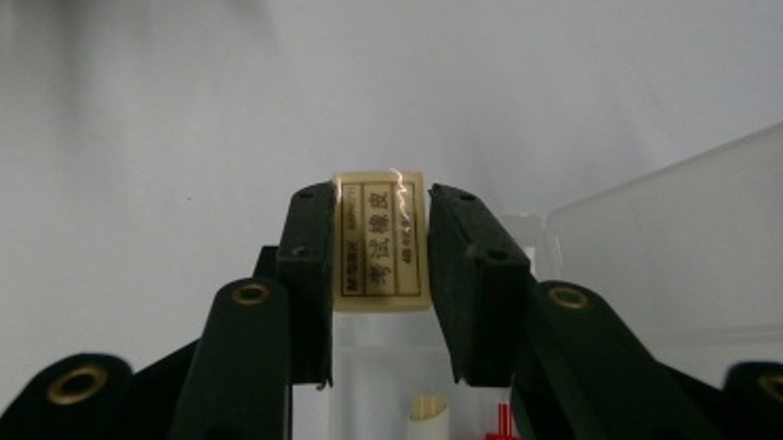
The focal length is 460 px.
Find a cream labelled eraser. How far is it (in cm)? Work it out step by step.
Position in the image: (382, 270)
Endpoints: (382, 173), (382, 310)
Span in the image = 310 - 173 = 137 px
True span ~ 2.6 cm
Distance from the camera = focal length * true span / span in the image = 460 * 2.6 / 137 = 8.7 cm
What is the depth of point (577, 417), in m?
0.049
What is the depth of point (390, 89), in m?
0.199
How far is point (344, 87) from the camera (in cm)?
20.1
